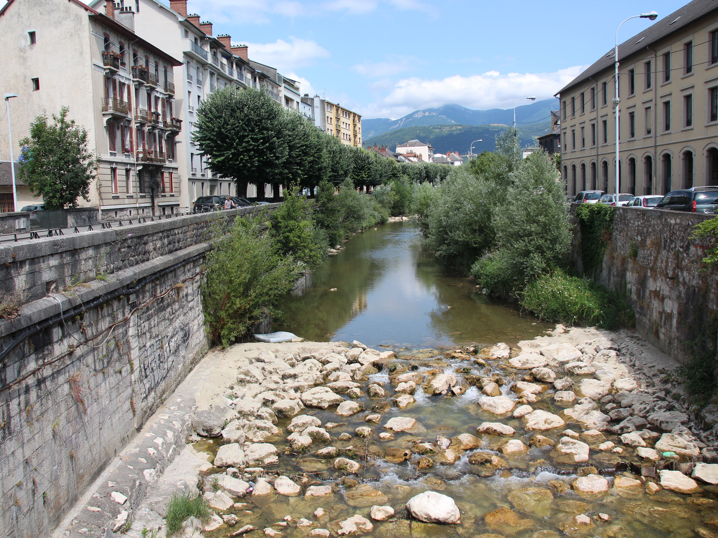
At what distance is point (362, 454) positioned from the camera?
10.1 meters

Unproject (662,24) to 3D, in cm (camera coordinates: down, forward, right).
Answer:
(-1721, 3855, 2135)

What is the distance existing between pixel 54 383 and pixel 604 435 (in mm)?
9552

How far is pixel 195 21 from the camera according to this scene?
45629 mm

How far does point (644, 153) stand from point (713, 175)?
7.61 meters

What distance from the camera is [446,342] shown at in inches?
698

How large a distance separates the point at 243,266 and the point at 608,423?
9934 millimetres

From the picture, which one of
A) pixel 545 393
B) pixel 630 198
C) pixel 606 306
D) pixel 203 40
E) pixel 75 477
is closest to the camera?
pixel 75 477

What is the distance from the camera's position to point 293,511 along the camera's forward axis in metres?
8.36

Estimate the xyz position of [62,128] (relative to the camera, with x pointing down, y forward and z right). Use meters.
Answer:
(-6.10, 23.80, -12.87)

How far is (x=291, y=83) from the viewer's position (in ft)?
246

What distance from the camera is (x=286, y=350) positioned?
15.7 meters

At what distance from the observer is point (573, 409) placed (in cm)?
1176

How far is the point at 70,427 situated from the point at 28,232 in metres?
6.63

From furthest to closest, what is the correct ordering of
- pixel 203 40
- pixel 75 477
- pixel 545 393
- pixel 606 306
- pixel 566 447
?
pixel 203 40
pixel 606 306
pixel 545 393
pixel 566 447
pixel 75 477

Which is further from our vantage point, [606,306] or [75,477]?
[606,306]

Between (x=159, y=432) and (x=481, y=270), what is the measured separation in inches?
727

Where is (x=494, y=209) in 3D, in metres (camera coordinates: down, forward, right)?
(-2.88, 26.42, 6.52)

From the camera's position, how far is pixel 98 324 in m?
8.46

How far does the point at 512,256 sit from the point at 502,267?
0.93 metres

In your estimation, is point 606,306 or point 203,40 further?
point 203,40

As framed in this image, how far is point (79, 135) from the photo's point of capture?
84.9 feet
